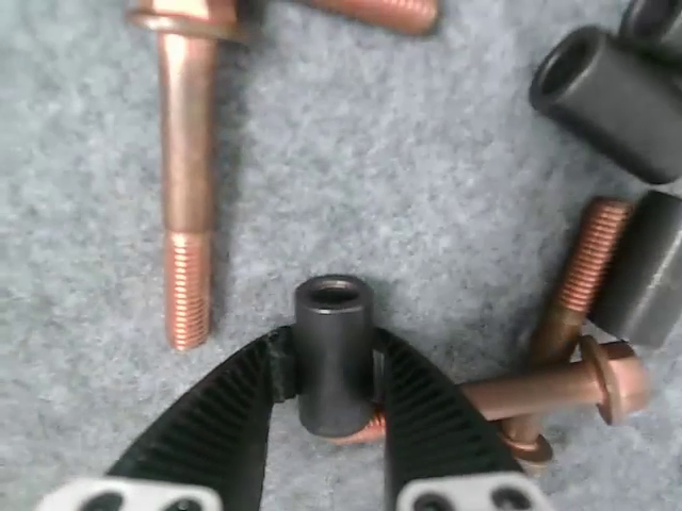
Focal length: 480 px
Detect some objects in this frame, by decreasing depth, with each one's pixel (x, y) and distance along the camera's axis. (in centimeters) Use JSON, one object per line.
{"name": "copper flange bolt", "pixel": [554, 340], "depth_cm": 11.8}
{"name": "copper flange bolt", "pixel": [611, 377], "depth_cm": 10.7}
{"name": "copper flange bolt", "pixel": [189, 31], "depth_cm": 7.8}

